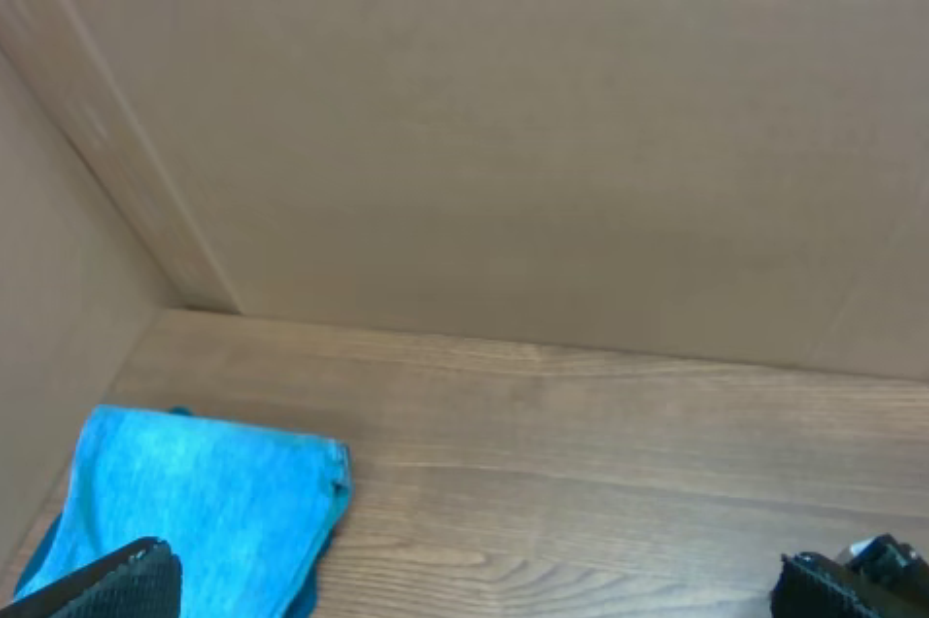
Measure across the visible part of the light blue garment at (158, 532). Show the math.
True span ≈ 21.6 cm
Opposite edges: (69, 496), (298, 588)
Span in pixels = √((298 - 69)² + (588 - 496)²) = 247 px
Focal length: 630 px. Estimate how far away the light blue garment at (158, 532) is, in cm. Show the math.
Depth = focal length × true span / span in pixels = 630 × 21.6 / 247 = 55.1 cm
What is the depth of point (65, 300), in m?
0.667
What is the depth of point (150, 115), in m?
0.561
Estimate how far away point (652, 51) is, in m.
0.446
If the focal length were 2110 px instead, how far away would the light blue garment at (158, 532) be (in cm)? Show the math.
Depth = focal length × true span / span in pixels = 2110 × 21.6 / 247 = 184.5 cm
